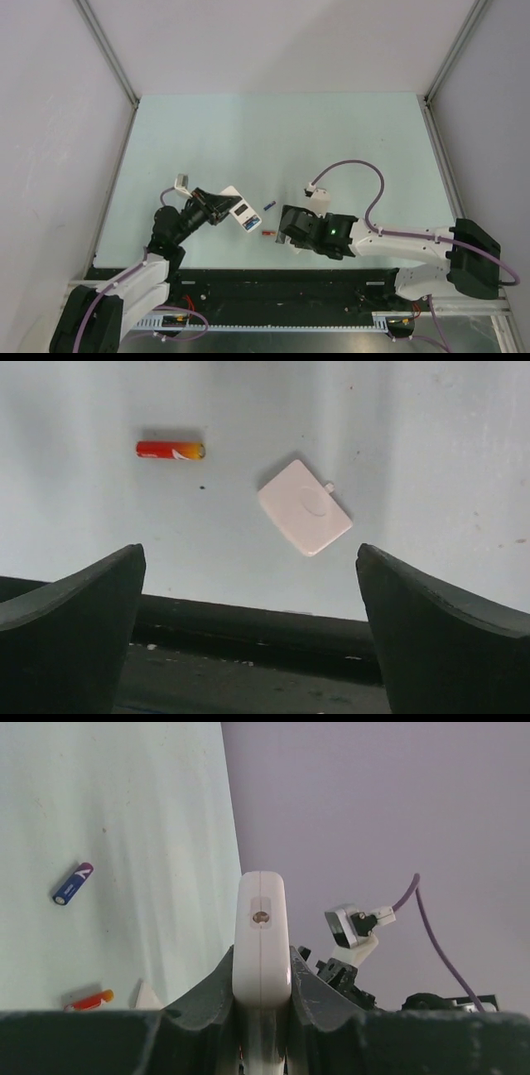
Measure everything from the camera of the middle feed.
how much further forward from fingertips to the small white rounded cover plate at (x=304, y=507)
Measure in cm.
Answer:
Around 5.6 cm.
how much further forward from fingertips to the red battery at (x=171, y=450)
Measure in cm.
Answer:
Around 8.7 cm.
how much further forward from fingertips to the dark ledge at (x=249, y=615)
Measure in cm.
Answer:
Around 2.8 cm.
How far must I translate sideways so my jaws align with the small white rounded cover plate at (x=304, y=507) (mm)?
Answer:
Right by 31 mm.
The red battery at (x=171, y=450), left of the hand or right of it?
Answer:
Left.
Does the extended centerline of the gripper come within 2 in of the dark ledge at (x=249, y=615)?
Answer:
Nope.
